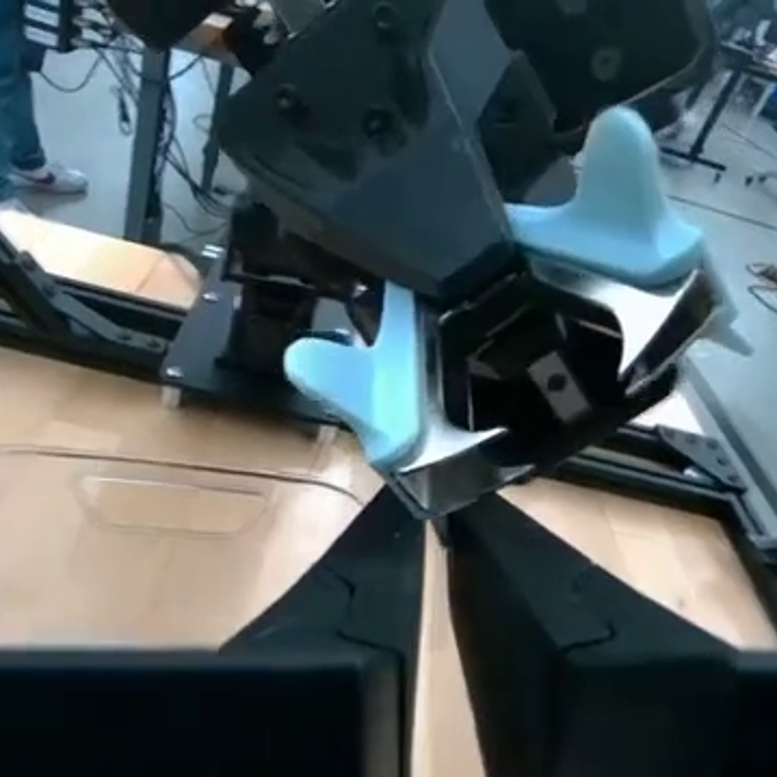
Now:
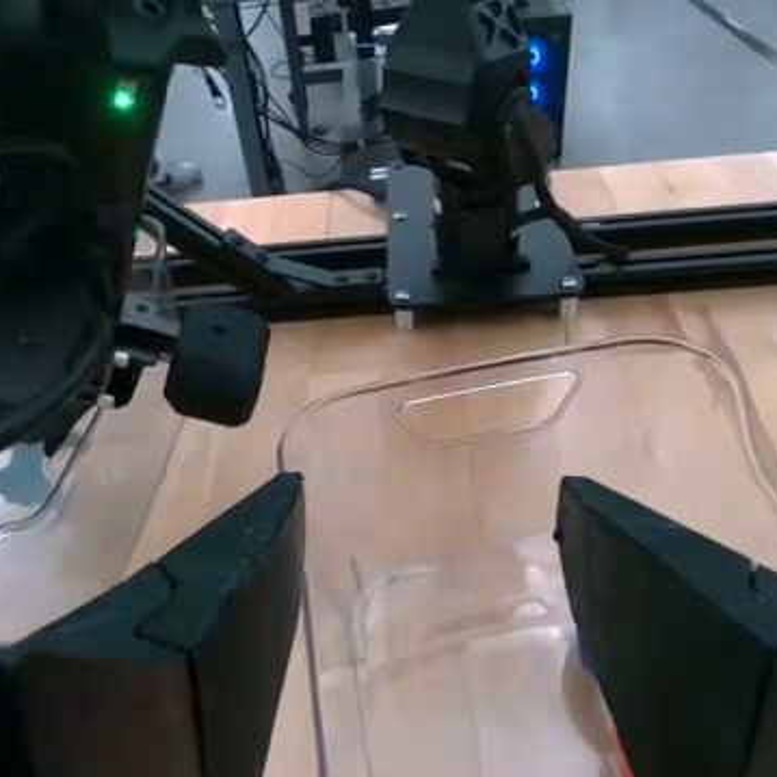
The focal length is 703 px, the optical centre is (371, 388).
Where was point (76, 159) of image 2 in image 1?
moved
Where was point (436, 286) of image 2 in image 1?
[213, 374]
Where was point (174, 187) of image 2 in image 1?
[51, 188]
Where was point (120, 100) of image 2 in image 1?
moved
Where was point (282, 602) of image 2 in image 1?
on the gripper
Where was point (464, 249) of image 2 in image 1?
[246, 349]
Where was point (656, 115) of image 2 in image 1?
hidden
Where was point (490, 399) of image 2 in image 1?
[217, 496]
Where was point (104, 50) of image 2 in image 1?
moved
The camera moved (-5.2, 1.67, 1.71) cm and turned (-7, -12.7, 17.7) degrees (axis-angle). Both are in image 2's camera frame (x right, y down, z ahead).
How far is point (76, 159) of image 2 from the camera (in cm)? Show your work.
Same point in image 1: it moved, so can't triangulate
Depth ≈ 21.9 cm
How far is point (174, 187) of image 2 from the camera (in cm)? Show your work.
Same point in image 1: (51, 188)
Lens distortion: small
Corrected for the turn = (51, 188) rotated by (7, 12.7, -17.7) degrees = (160, 193)
Parallax in x = 160 − 174 = -14 px
Pixels from centre = 160 − 371 = -211 px
Depth = (focal length × move right − pixels from centre × move ahead) ÷ parallax = (703 × (-5.2) − (-211) × 1.71) ÷ (-14) = (-3655.6 − (-360.81)) ÷ (-14) = -3294.79 ÷ (-14) = 235.3 cm
